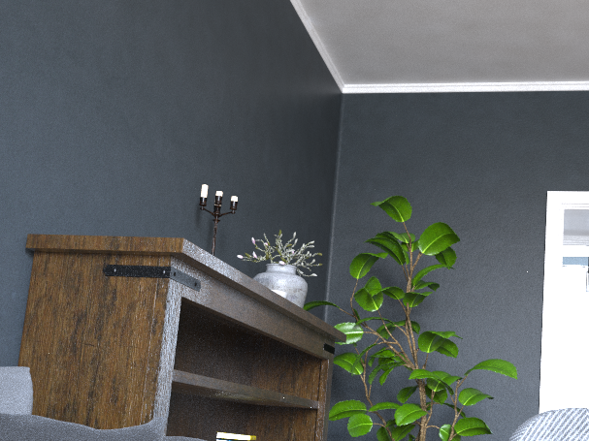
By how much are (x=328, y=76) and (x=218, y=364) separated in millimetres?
2435

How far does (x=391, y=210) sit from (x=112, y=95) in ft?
6.25

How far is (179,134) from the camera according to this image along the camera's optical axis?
3350mm

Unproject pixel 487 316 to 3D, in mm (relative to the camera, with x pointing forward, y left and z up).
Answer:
(5163, -1179, -585)

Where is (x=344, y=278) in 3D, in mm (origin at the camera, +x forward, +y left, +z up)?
(5478, -323, -372)

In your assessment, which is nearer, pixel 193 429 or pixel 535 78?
pixel 193 429

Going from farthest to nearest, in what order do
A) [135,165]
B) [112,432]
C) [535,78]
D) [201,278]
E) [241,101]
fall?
1. [535,78]
2. [241,101]
3. [135,165]
4. [201,278]
5. [112,432]

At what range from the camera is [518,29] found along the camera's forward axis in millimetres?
4805

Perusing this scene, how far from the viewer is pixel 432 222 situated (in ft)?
17.8

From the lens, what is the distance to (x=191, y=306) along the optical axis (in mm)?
3232

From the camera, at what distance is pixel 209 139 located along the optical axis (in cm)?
362

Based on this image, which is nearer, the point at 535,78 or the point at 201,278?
the point at 201,278

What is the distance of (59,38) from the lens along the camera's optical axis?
2561 millimetres

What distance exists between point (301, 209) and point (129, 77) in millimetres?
2097

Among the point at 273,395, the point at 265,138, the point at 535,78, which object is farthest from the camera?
the point at 535,78

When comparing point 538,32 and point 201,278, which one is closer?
point 201,278

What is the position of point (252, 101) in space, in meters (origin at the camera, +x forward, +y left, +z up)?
(4.13, 0.19, 0.56)

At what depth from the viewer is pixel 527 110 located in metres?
5.43

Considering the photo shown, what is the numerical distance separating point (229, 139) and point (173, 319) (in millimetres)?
1672

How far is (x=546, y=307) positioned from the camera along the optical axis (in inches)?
198

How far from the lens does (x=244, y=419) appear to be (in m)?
3.93

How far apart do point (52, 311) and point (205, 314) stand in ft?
3.70

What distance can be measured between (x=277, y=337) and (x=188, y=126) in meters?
0.91
